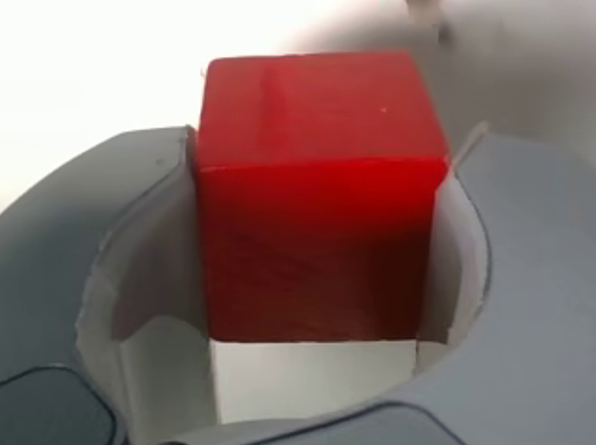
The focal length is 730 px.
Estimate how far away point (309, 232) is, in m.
0.115
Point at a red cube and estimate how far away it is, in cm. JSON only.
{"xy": [288, 230], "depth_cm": 11.6}
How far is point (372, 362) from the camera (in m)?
0.264
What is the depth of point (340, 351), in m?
0.264
